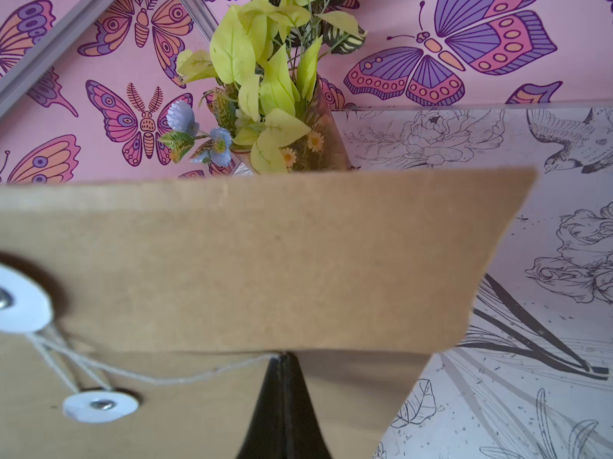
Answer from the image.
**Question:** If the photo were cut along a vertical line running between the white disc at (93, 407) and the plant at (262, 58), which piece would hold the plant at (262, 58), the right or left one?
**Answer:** right

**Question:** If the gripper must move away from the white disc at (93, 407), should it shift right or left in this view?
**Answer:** right

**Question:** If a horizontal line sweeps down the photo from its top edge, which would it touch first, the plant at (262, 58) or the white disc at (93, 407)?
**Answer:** the plant

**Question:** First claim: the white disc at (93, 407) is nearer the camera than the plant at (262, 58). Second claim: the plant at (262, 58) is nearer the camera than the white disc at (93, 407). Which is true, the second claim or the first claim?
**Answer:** the first claim

